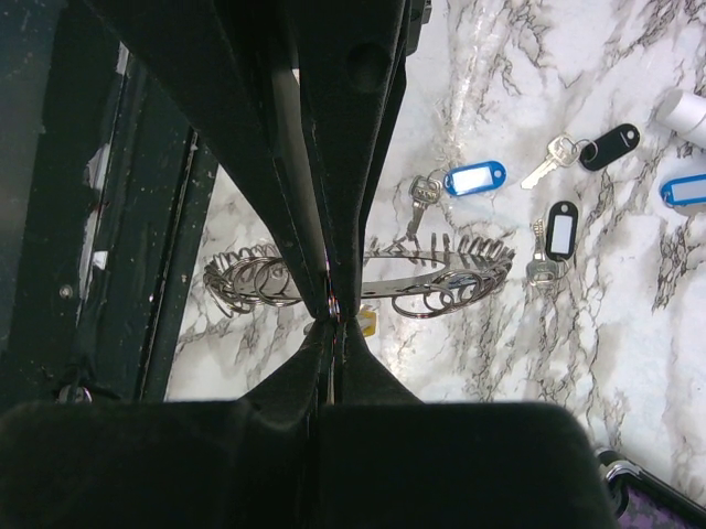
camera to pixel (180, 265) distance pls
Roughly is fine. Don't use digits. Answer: Thirty-seven centimetres
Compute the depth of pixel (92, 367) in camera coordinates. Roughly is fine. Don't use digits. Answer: Thirty-nine centimetres
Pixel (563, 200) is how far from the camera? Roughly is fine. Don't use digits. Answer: Thirty-four centimetres
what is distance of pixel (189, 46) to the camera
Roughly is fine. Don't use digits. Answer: Seven centimetres
